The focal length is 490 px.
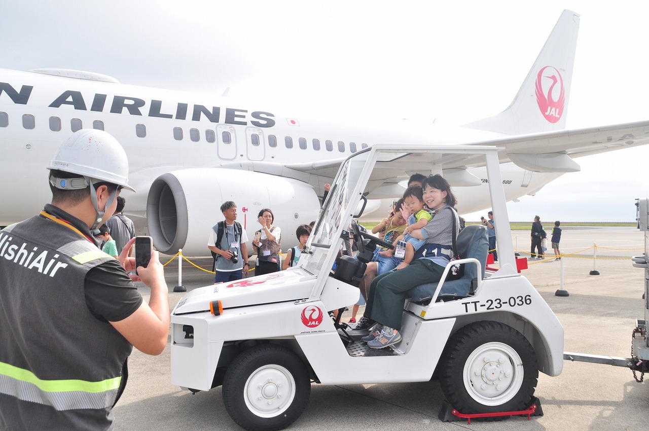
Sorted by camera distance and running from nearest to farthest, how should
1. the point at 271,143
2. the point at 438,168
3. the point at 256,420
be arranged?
the point at 256,420 < the point at 438,168 < the point at 271,143

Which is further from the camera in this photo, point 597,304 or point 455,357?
point 597,304

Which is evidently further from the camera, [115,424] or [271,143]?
[271,143]

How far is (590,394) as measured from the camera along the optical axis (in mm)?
4207

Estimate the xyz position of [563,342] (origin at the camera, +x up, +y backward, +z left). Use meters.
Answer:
(-0.97, -3.75, -1.83)

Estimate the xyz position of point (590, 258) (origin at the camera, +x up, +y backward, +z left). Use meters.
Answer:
(-1.02, -11.68, -6.36)

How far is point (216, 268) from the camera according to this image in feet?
20.9

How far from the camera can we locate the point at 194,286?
9.52 meters

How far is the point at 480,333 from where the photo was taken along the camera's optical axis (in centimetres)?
367

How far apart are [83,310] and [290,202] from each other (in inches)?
330

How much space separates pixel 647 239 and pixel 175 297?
6793mm

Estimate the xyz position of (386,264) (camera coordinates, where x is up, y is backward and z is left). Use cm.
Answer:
(-48, -473, -60)

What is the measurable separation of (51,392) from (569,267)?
1467 centimetres

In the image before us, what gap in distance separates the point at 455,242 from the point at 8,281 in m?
3.14

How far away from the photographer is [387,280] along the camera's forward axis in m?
3.82

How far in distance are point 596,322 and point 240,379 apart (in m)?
5.44

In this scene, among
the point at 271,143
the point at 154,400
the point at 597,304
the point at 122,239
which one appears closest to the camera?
the point at 154,400

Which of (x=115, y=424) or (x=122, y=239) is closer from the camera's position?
(x=115, y=424)

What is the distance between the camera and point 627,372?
4805 mm

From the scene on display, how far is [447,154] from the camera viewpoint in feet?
14.3

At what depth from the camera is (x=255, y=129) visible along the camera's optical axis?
37.9 feet

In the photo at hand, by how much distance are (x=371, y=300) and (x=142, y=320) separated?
2.77 m

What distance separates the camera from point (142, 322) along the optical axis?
5.21 feet
